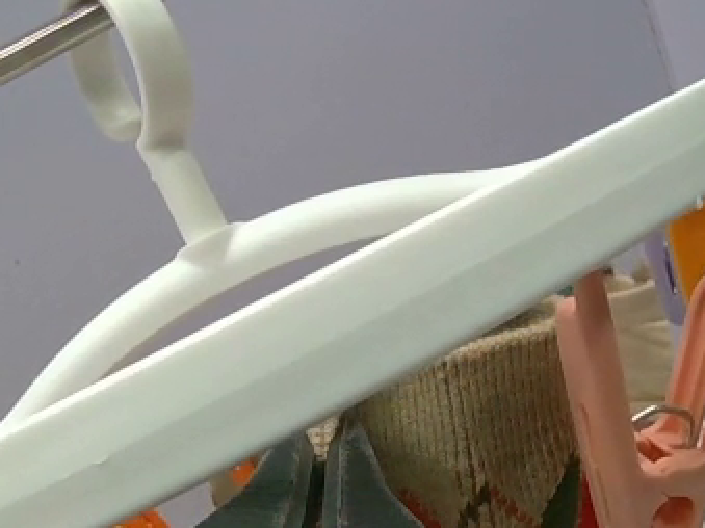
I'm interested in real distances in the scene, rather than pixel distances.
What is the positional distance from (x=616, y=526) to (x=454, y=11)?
0.603 meters

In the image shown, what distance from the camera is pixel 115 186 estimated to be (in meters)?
0.524

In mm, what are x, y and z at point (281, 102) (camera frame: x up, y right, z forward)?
(118, -52, 618)

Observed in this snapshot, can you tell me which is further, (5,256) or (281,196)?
(281,196)

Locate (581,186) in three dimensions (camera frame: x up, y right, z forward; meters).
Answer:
(0.011, 0.032, 0.114)

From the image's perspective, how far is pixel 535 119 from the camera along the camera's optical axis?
734mm

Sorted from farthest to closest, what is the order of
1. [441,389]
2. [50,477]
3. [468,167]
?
[468,167]
[441,389]
[50,477]

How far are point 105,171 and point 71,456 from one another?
447 millimetres

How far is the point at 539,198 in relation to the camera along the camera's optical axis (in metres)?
0.111

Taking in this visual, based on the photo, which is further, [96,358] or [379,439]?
[96,358]

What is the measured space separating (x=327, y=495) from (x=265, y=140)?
1.722ft

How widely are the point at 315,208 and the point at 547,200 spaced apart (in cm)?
14.9

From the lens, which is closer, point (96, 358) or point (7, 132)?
point (96, 358)

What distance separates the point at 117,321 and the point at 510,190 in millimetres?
181

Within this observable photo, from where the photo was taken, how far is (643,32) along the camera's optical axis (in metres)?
0.788

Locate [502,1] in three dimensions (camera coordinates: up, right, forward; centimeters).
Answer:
(21.9, 12.6, 70.3)

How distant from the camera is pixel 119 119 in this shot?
0.266 m

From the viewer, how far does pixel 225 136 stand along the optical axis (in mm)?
595

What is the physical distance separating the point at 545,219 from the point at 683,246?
5.4cm

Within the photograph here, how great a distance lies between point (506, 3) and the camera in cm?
70.5

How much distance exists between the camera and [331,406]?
0.102 m

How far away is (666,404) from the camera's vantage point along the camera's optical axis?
0.136m

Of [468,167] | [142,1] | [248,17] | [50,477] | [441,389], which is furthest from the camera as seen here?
[468,167]
